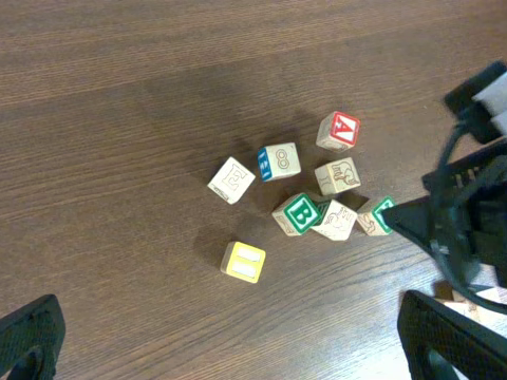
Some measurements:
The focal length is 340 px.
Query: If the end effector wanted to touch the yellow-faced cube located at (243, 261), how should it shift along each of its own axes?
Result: right: 0.9 cm, down: 11.9 cm and forward: 17.7 cm
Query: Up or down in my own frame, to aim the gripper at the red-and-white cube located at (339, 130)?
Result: down
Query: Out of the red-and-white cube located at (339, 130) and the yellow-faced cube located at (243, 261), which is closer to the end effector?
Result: yellow-faced cube
